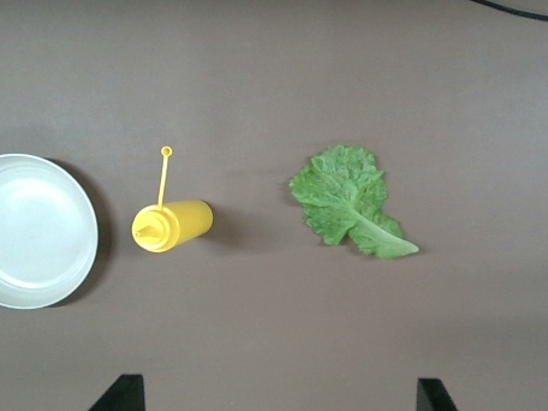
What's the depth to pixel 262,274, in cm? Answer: 61cm
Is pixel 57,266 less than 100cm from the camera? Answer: yep
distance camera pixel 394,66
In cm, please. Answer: 57cm
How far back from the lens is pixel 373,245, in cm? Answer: 57cm
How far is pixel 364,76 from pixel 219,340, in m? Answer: 0.39m
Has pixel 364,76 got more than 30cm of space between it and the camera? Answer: yep
